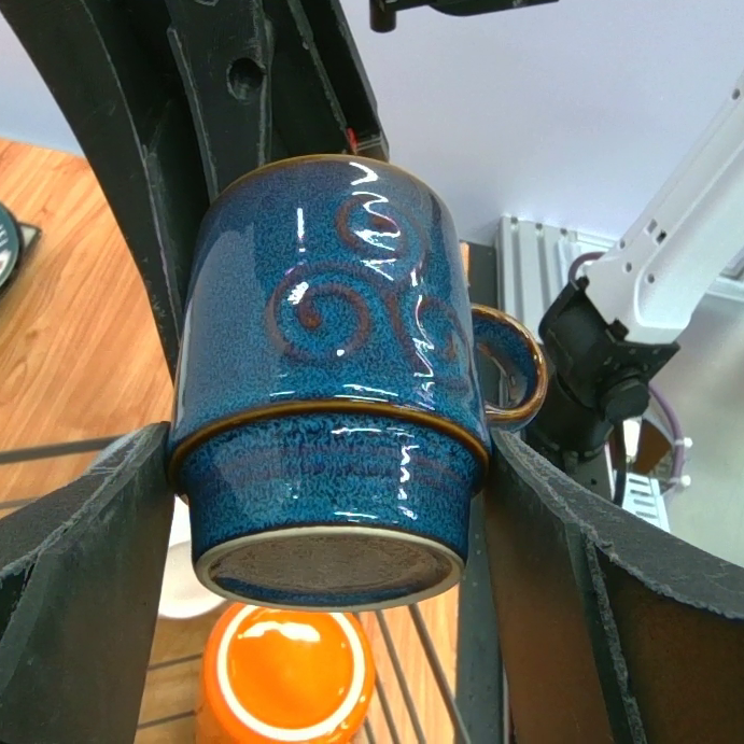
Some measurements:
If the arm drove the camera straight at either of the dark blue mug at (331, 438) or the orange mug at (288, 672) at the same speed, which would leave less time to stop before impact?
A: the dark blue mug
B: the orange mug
A
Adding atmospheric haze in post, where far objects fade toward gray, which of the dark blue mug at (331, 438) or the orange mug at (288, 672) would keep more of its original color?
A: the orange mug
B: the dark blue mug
B
